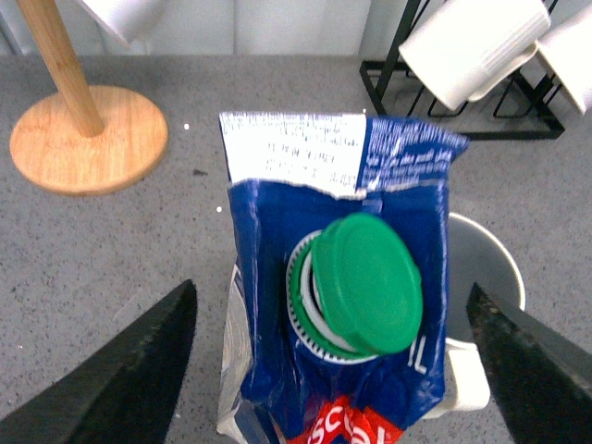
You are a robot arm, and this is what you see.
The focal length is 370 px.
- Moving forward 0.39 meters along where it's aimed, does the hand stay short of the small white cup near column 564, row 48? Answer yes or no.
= No
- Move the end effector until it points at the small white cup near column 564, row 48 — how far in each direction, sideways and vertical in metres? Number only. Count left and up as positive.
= -0.240, 0.041
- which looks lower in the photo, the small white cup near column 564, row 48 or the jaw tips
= The jaw tips
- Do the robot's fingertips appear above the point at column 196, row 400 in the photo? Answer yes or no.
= Yes
